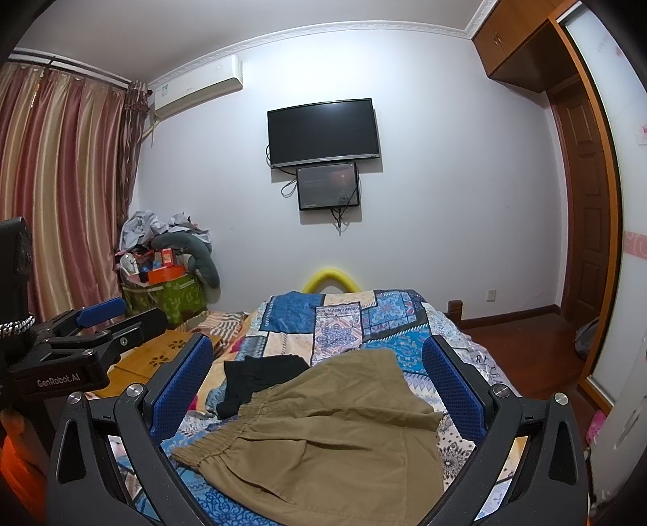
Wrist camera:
Q: how far between the point at [198, 178] and the point at [282, 408]
[m] Answer in JSON.
A: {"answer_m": 1.87}
Q: Give an estimate of the distance between the patchwork bed cover at [343, 319] and the black garment at [259, 376]. [m] Answer in JSON.
A: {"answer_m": 0.38}
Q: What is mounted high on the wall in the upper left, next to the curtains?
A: A white air conditioner
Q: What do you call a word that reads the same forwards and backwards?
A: It's called a palindrome, like the word 'level'.
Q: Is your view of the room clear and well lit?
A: Yes, the room is evenly lit and the picture is mostly sharp.
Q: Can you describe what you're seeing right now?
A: I see a bedroom where clothes are spread on a patchwork-covered bed between my grippers, with striped curtains on the left, a screen on the far wall and a wooden door on the right.
Q: Give me the range from the camera to the black garment at [259, 376]. [m] Answer in JSON.
A: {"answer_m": 0.66}
Q: In terms of distance from the camera, by what margin does the point at [141, 271] exceed the patchwork bed cover at [343, 319]? [m] Answer in JSON.
A: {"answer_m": 0.64}
